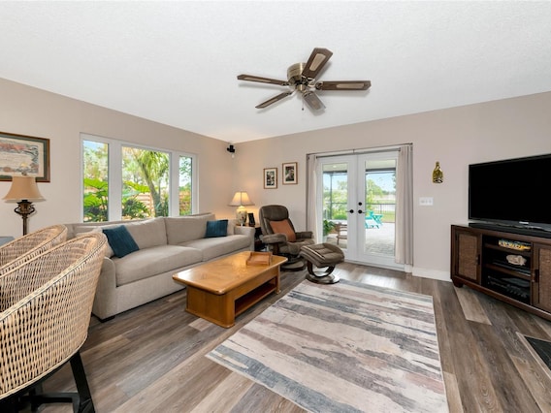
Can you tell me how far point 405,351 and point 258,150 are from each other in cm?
414

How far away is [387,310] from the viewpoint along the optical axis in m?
2.34

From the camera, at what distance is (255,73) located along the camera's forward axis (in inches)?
90.5

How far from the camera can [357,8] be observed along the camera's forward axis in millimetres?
1502

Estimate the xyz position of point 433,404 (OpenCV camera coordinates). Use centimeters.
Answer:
(89, 112, 128)

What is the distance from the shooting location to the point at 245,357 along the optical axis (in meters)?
1.67

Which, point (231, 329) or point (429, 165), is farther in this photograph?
point (429, 165)

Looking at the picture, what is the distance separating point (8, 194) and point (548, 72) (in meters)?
5.37

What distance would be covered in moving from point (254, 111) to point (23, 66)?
2363mm

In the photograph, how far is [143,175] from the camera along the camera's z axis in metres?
3.78

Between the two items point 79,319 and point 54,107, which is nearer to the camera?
point 79,319

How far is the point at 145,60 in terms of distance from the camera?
210 cm

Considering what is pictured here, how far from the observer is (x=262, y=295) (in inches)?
101

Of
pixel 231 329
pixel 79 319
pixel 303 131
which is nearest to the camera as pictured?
pixel 79 319

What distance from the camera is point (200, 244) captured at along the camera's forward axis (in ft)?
11.2

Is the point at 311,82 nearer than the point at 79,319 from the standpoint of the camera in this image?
No

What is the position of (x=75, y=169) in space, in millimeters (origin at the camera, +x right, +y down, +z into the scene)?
(-2534, -473, 2935)

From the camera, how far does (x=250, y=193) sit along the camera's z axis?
505cm

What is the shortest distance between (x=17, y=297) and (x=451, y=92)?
421cm

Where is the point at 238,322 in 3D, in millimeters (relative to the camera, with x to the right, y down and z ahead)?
(-348, 1084, 2148)

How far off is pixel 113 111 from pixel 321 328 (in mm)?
3841

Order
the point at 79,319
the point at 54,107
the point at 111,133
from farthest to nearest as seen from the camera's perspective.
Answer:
1. the point at 111,133
2. the point at 54,107
3. the point at 79,319

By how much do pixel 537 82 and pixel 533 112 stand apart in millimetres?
414
